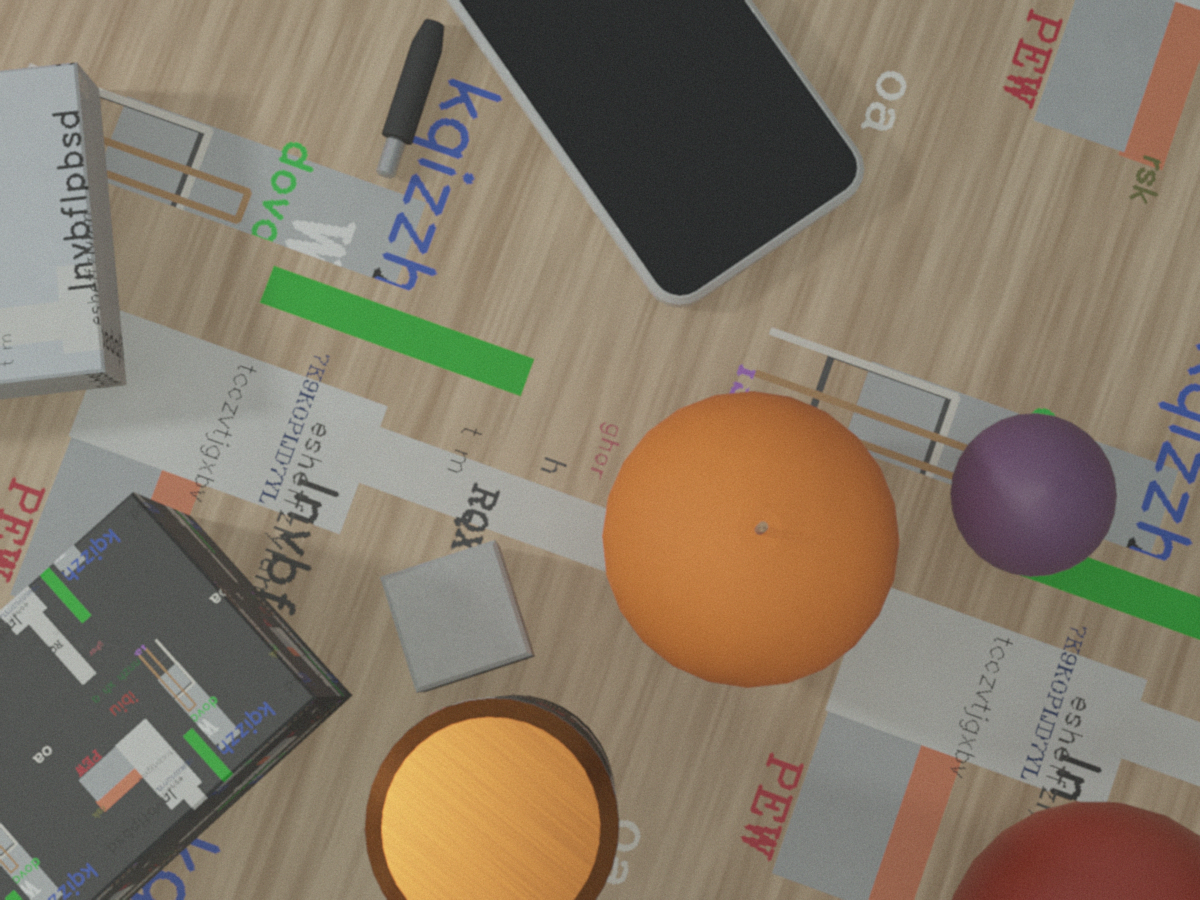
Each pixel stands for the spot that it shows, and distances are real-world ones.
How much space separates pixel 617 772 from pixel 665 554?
0.085 metres

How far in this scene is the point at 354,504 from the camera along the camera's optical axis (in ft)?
1.926

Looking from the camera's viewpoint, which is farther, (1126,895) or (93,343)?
(93,343)

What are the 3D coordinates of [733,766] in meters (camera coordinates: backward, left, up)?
(-0.579, -0.036, -0.085)

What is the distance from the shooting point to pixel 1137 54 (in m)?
0.601

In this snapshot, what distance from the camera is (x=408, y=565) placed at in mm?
585

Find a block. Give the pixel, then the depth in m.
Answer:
(457, 617), 0.553 m

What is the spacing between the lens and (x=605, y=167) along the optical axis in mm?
589

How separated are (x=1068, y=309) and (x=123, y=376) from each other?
259 millimetres

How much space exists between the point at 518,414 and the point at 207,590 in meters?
0.115

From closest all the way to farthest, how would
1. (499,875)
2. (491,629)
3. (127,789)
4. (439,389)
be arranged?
(499,875), (127,789), (491,629), (439,389)

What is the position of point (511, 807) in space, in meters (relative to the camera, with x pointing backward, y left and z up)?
(-0.446, 0.018, -0.074)

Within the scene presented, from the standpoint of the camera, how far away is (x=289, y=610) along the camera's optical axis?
0.584 m

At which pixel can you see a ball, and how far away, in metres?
(1033, 495), 0.545 metres

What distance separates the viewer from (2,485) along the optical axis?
0.587m

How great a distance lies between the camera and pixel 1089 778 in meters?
0.579

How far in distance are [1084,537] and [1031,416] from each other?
1.36 inches

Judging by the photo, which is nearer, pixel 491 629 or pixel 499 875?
pixel 499 875

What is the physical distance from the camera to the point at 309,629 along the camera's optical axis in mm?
583
